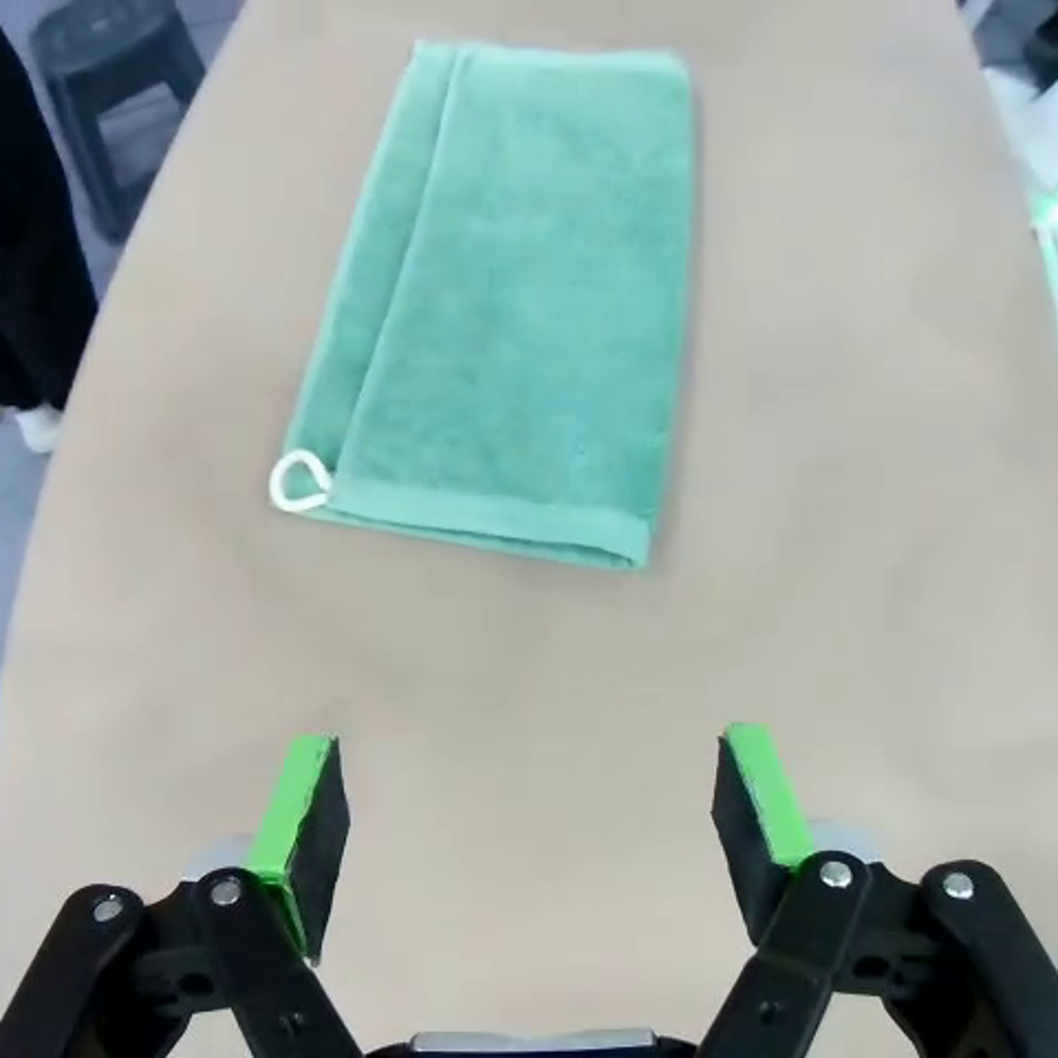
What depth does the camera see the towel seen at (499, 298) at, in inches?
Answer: 16.4in.
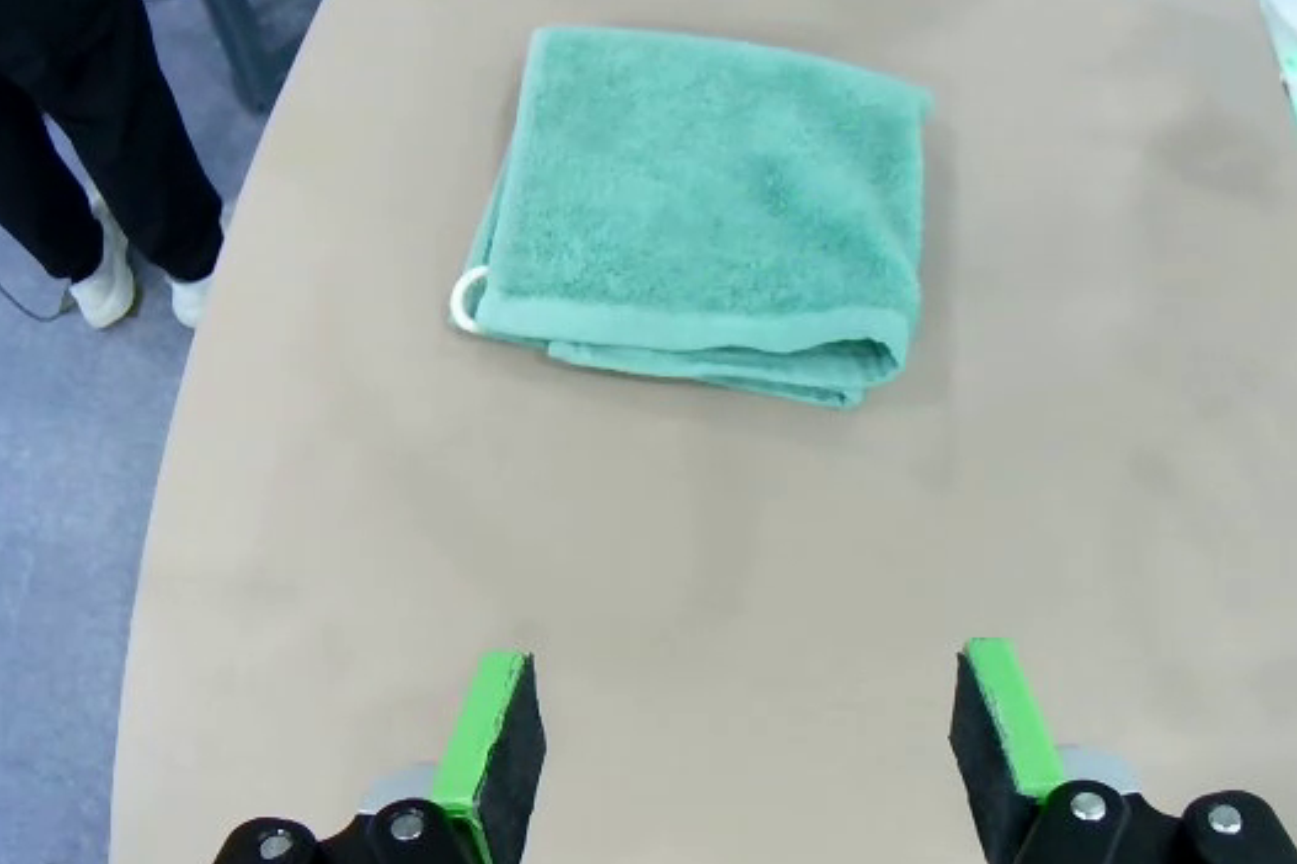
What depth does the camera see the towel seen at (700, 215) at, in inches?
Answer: 15.6in.
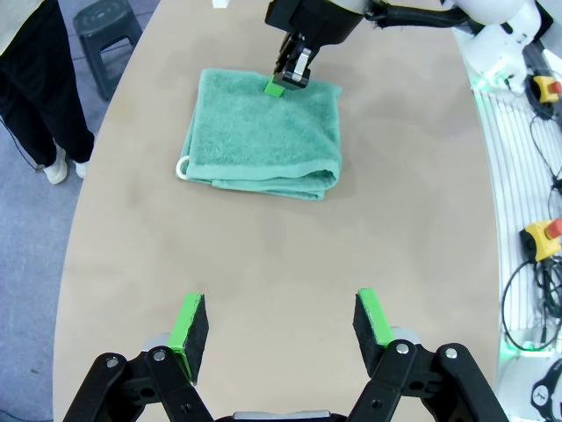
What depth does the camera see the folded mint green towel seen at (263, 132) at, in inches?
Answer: 15.5in.
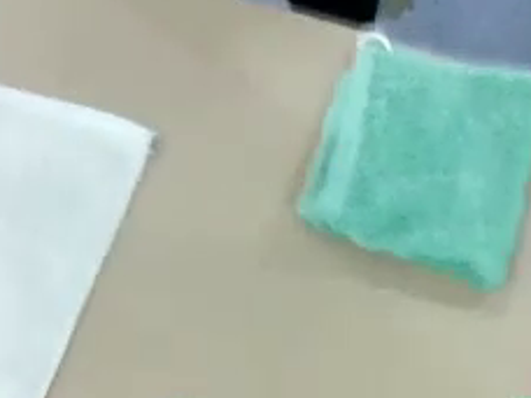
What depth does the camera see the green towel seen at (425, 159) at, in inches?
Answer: 25.9in.
